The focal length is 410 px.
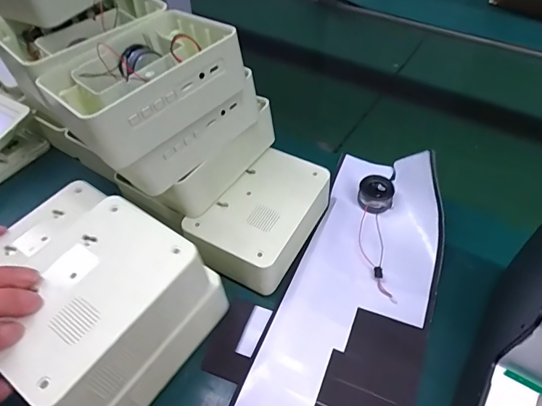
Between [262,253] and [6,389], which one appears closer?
[6,389]

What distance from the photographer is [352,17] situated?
788 mm

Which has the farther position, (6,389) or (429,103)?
(429,103)

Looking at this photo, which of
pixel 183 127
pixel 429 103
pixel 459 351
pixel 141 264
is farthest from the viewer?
pixel 429 103

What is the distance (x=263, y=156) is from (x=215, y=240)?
113mm

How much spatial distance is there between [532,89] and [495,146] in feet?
0.539

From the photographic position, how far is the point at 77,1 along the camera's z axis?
0.373 metres

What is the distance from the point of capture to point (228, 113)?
0.374 meters

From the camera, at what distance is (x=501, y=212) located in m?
0.511

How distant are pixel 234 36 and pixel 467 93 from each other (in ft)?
1.499

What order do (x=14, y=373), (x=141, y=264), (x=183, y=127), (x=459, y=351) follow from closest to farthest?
(x=14, y=373)
(x=141, y=264)
(x=183, y=127)
(x=459, y=351)

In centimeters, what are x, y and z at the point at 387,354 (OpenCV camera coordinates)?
(10.3, 13.5, 36.3)

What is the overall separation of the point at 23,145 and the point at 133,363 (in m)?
0.380

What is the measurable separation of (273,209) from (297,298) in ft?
0.293

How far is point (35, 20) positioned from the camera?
0.360 metres

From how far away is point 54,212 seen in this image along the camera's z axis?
1.328 ft

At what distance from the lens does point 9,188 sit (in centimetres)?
51.4

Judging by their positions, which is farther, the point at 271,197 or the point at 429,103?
the point at 429,103

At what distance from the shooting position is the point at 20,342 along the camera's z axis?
265 mm

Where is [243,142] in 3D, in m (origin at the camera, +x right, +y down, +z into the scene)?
(-0.028, -0.060, 0.407)

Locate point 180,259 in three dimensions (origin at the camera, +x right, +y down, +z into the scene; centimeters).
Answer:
(-6.6, 4.2, 29.9)

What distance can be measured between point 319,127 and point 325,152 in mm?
47

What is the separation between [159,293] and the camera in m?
0.284
